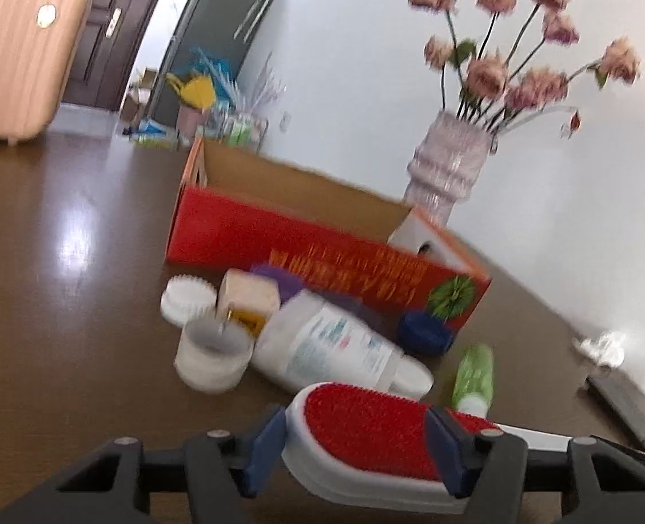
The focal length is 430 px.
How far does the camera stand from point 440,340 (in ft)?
1.26

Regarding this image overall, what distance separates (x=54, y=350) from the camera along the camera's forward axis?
0.21 meters

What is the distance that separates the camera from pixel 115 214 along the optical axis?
0.40 meters

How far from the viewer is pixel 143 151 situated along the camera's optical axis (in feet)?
2.06

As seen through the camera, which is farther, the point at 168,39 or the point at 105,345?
the point at 168,39

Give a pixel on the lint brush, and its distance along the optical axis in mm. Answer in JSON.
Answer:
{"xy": [371, 441], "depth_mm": 135}

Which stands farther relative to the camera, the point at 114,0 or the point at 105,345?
the point at 114,0

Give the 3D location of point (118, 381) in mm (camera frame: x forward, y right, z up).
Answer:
(214, -117, -64)

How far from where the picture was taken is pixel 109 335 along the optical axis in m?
0.24

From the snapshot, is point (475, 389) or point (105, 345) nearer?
point (105, 345)

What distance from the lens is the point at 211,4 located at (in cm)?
258.0

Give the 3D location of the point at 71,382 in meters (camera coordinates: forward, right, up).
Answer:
(0.198, -0.140, -0.061)

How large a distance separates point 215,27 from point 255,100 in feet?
2.73

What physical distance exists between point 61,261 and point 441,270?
351mm

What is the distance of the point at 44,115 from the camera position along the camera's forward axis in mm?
458

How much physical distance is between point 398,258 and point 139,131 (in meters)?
2.93

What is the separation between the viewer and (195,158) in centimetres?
40.9

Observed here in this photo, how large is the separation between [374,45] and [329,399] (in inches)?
64.05
